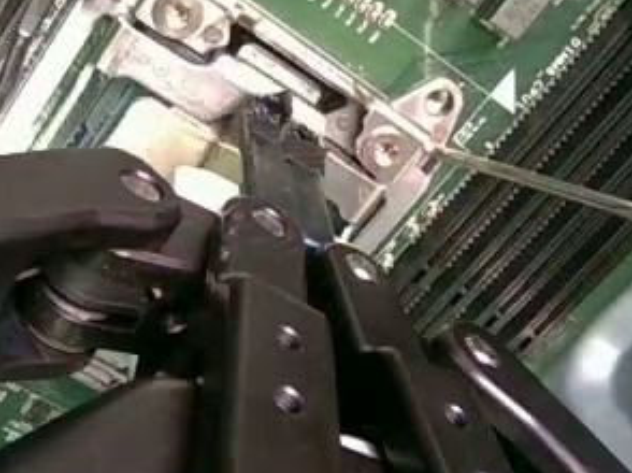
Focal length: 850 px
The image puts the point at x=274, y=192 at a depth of 14.1 centimetres.
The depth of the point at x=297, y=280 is 11.4 centimetres.
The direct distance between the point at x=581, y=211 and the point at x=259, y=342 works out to 10.7 centimetres.
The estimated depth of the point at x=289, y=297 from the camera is 10.4 centimetres.
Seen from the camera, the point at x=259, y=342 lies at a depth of 9.1 centimetres.
